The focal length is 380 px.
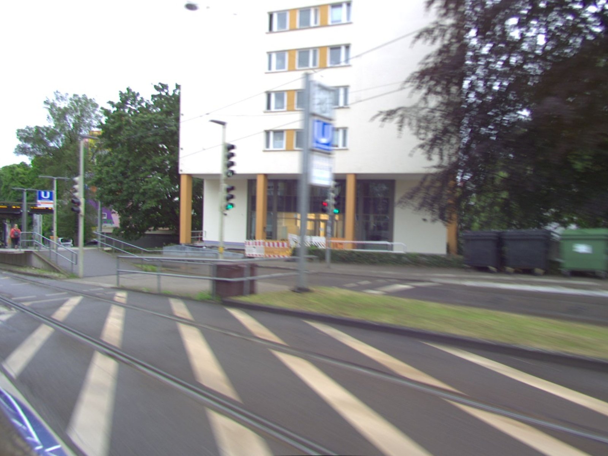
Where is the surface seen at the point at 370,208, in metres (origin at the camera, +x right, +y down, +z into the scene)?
(4.87, -1.36, 27.27)

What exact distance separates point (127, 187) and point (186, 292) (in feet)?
93.6

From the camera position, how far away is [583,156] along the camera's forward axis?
38.4 feet

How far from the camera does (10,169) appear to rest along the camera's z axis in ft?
247

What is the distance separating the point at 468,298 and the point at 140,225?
35.7 meters

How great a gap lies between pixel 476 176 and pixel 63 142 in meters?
48.5

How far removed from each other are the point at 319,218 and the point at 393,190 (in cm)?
597

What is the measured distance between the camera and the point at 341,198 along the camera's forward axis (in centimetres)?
2816

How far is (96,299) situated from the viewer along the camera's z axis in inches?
391

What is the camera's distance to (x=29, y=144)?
44.2 metres

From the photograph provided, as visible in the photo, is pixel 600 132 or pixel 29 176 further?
pixel 29 176

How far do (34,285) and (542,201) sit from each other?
19.5 metres

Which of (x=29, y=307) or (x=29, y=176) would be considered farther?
(x=29, y=176)

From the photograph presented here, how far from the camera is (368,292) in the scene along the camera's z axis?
10.3m

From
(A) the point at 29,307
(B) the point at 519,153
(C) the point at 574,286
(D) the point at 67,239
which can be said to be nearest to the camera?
(A) the point at 29,307

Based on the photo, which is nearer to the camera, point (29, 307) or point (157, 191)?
point (29, 307)

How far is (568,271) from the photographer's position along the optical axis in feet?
35.4

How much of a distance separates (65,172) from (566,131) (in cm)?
4799

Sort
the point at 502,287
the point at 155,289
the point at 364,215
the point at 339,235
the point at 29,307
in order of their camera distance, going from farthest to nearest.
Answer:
the point at 339,235 > the point at 364,215 > the point at 155,289 > the point at 502,287 > the point at 29,307

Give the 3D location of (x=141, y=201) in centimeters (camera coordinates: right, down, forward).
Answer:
(-1503, -240, 3613)

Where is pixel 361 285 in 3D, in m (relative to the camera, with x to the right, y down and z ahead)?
(1.83, 1.74, 11.77)

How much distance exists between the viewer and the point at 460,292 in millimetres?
10018

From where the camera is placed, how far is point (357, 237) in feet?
90.8
